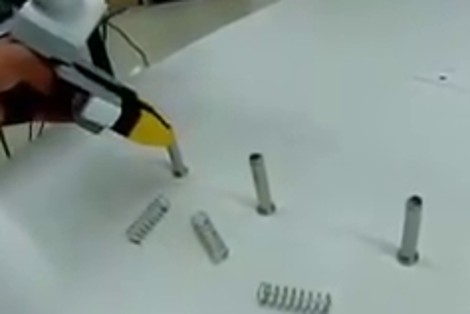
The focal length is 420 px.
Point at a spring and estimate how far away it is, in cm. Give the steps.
Pixel: (274, 297)
Endpoints: (257, 294), (330, 305)
Apparent size = sqrt((330 - 257)^2 + (305 - 294)^2) = 74 px
Actual size ≈ 5.4 cm
Distance from the camera = focal length * actual size / apparent size = 420 * 5.4 / 74 = 30.6 cm
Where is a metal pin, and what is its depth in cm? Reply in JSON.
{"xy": [256, 157], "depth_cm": 34.3}
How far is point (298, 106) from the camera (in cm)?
51.9
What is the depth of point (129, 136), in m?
0.364
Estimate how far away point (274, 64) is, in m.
0.639
